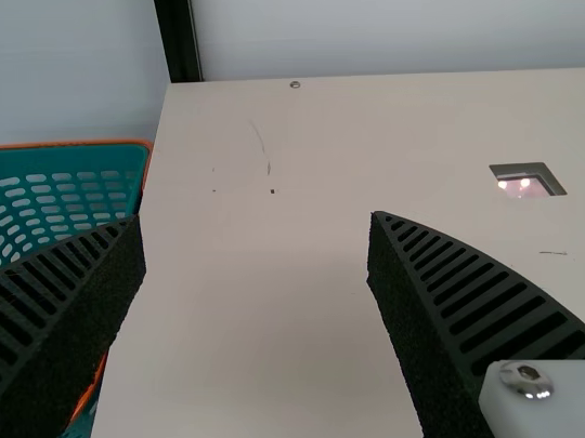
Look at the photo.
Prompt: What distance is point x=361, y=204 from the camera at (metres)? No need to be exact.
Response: 0.41 m.

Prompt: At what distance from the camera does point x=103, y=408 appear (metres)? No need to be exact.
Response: 0.28 m.

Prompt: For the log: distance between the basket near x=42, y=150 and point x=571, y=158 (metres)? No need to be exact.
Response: 0.64 m.

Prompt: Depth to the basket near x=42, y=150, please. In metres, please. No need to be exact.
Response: 0.55 m.

